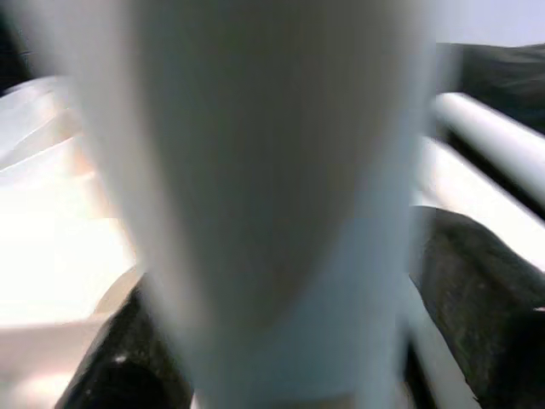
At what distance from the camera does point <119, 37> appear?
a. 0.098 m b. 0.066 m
b
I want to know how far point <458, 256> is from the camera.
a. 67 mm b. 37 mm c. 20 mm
a
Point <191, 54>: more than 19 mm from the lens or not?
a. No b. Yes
b
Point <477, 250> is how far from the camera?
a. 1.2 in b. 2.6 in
b
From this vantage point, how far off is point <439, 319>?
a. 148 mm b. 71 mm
b
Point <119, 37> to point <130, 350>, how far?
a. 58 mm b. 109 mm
a
